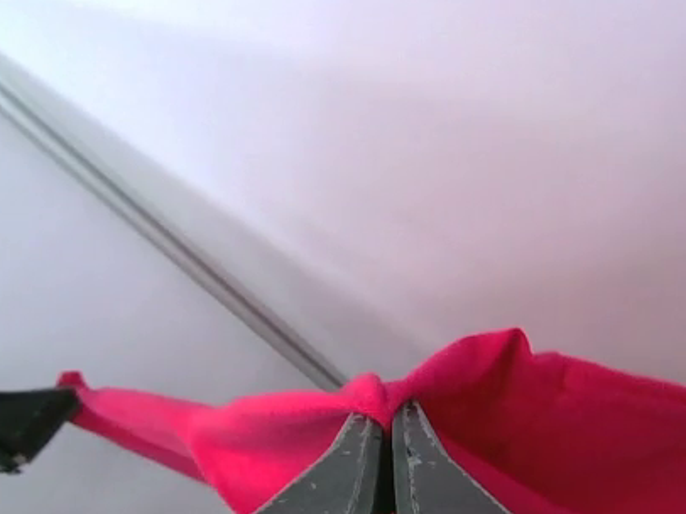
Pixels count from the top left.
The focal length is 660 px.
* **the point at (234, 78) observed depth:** 21 inches.
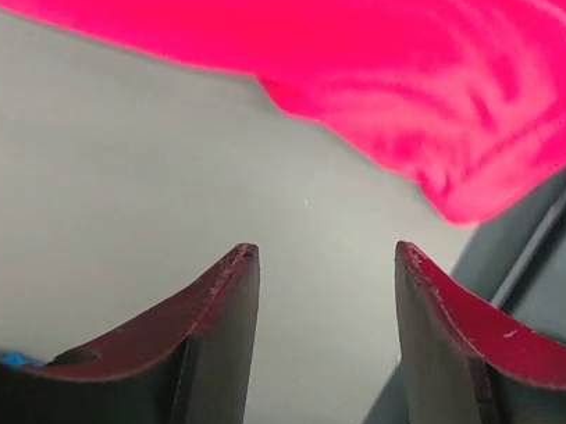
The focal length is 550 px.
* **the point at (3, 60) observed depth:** 9 inches.
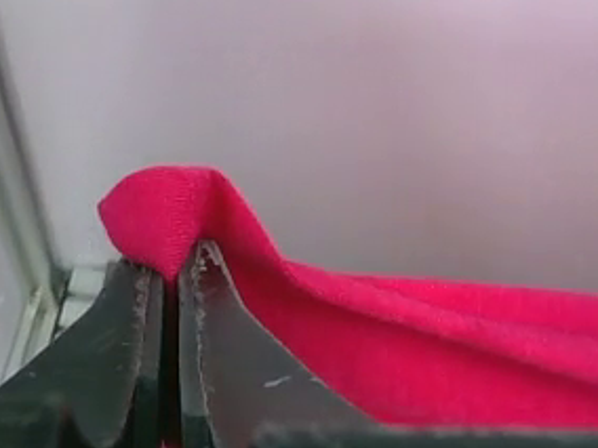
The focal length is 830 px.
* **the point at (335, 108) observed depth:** 18 inches.
